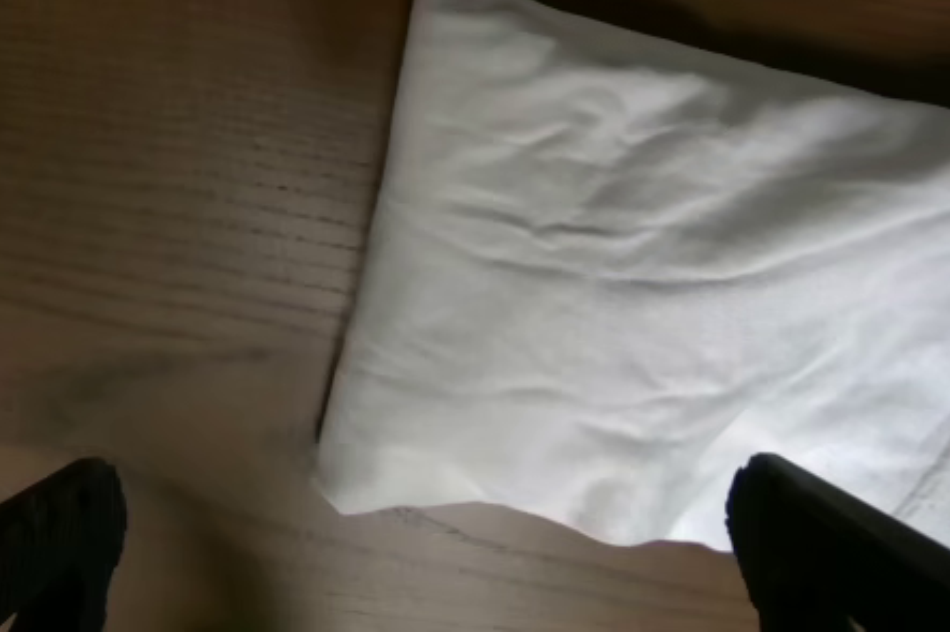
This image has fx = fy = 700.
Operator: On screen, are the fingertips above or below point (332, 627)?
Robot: above
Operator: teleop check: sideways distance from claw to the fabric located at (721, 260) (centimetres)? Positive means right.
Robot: 7.1
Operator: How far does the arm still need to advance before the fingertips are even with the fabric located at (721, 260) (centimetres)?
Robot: 7.9
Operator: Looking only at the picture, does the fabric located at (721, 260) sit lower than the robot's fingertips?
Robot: no
